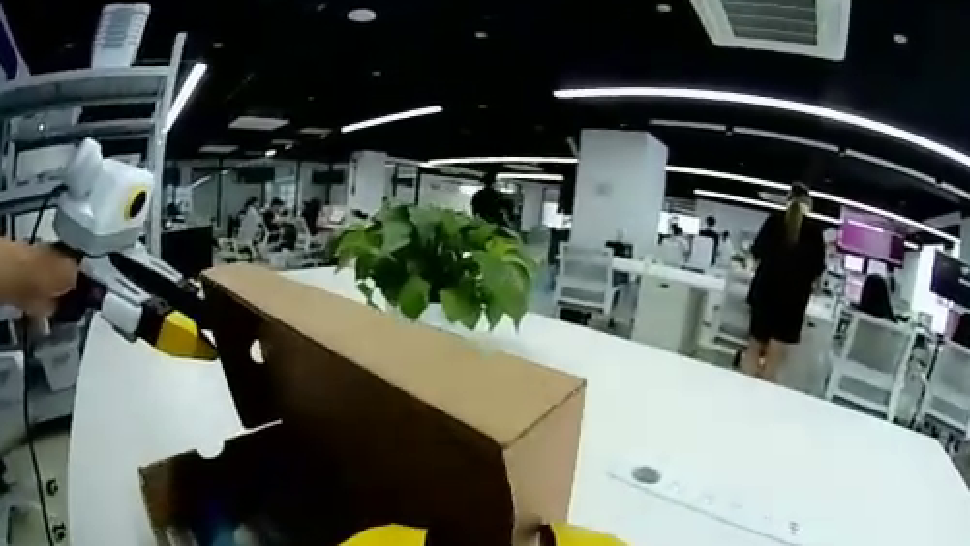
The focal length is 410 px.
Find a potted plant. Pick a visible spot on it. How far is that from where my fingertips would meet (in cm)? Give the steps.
Where the fingertips would meet: at (516, 496), depth ≈ 12.8 cm
Potted plant: at (415, 254), depth ≈ 63.8 cm
Ahead = object depth − fingertip depth = 63.8 − 12.8 = 51.0 cm
Right of the fingertips ≈ -11.9 cm
Down from the fingertips ≈ -17.5 cm
Straight-line distance = √(ahead² + right² + down²) = √(51.0² + (-11.9)² + (-17.5)²) = 55.2 cm
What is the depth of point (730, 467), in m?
0.479
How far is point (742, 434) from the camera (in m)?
0.571
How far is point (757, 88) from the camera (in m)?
2.645
